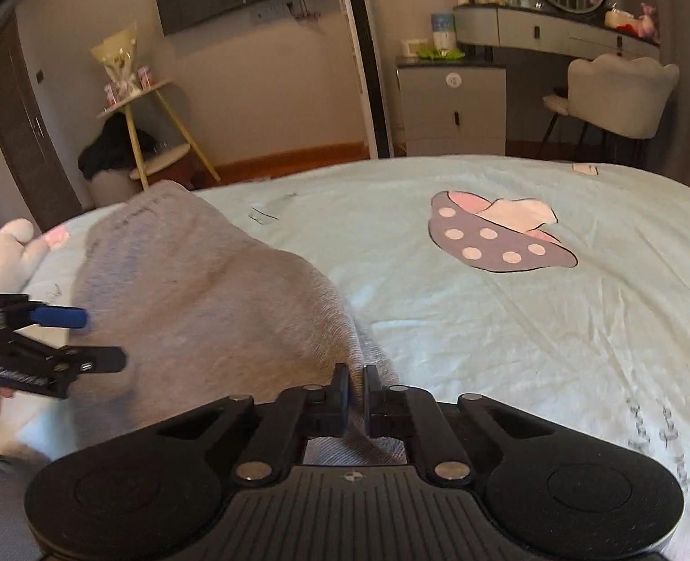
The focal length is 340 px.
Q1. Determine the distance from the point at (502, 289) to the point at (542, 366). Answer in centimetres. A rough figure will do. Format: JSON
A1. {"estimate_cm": 7}

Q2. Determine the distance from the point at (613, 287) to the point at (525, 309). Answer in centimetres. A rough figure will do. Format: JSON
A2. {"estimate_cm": 8}

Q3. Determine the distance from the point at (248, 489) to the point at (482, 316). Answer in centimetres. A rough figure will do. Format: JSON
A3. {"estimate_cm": 19}

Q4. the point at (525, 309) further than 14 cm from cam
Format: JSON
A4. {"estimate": true}

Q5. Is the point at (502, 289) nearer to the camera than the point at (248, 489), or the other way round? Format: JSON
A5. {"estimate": "point at (248, 489)"}

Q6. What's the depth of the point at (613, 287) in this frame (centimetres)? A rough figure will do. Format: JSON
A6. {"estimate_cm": 19}

